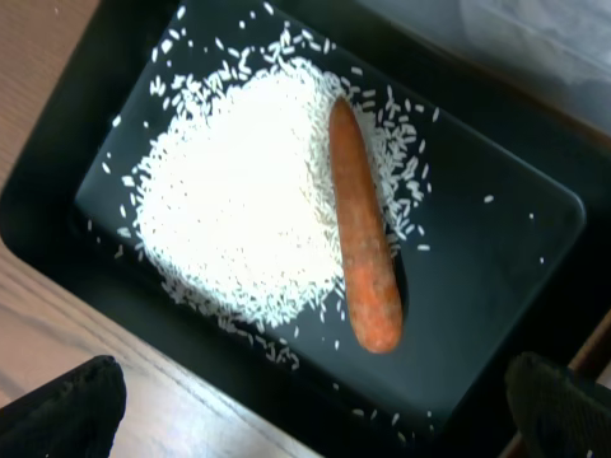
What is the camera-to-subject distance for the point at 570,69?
184 millimetres

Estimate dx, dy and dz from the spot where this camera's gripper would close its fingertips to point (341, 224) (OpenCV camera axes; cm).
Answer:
(1.8, -3.6, 11.2)

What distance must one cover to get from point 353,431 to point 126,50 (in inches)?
9.36

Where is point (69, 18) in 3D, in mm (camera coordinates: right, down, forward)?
(-135, -121, 237)

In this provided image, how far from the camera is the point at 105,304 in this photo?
0.697 ft

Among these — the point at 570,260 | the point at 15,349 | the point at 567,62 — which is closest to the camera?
the point at 567,62

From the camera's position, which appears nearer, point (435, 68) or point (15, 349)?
point (435, 68)

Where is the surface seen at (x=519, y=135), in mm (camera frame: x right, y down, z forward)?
(105, -46, 199)

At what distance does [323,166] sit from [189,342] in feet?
0.390

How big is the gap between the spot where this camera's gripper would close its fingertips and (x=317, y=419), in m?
0.141

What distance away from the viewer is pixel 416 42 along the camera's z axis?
18.2 cm

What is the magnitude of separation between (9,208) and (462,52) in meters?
0.242

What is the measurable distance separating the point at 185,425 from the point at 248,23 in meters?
0.234

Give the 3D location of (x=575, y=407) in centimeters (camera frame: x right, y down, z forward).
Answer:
(4.8, 3.2, 7.2)

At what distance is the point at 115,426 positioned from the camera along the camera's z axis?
94 millimetres

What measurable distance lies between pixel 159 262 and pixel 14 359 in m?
0.116

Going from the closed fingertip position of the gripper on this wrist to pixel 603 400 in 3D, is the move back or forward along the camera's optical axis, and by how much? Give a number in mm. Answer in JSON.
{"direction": "back", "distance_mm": 27}

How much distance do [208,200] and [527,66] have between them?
6.95 inches

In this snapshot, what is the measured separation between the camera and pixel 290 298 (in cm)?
23.1

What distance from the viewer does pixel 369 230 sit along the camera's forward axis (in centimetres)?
20.1

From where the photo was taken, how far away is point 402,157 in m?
0.219

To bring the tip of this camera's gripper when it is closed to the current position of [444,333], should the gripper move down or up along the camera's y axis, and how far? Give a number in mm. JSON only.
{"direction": "down", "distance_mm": 24}

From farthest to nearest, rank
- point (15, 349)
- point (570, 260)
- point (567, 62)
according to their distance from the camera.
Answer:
point (15, 349) > point (570, 260) > point (567, 62)

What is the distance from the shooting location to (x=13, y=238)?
0.208 m

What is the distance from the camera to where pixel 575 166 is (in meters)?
0.194

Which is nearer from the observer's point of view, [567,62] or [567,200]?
[567,62]
